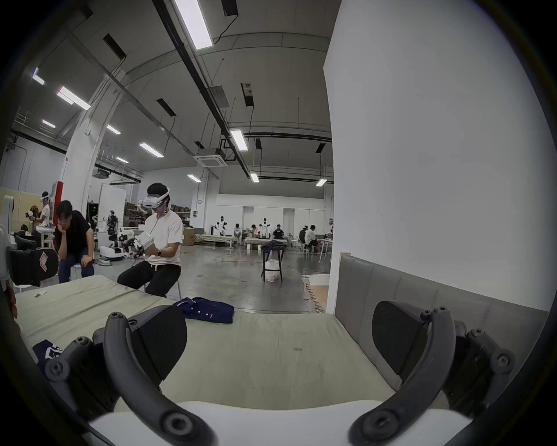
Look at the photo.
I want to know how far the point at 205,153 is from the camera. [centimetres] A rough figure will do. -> 503 cm
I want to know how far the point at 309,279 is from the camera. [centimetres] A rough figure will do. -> 316 cm
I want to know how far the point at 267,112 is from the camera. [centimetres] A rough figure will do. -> 533 cm
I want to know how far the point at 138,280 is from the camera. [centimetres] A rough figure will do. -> 100 cm
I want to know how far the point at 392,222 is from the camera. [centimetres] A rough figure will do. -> 59 cm
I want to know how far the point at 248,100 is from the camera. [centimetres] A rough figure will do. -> 470 cm
